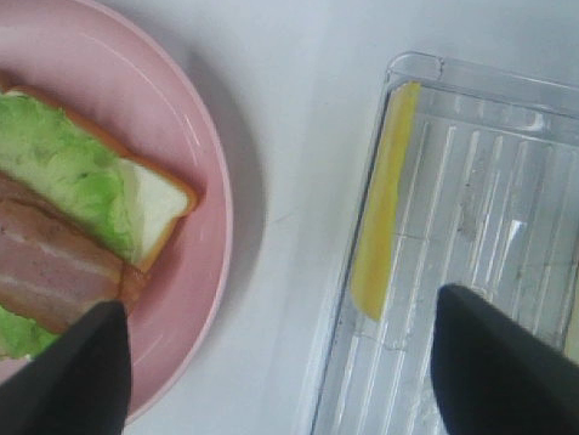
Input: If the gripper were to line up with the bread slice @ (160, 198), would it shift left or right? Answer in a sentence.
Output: In the photo, the bread slice @ (160, 198) is found to the left of the gripper.
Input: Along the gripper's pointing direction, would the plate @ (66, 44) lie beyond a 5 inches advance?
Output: yes
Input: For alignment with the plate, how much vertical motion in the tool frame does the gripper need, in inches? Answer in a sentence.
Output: In tool coordinates, the vertical delta from the gripper's pointing axis to the plate is 1.2 inches up.
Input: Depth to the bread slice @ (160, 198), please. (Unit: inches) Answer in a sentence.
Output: Seen from the camera, the bread slice @ (160, 198) lies at a depth of 10.4 inches.
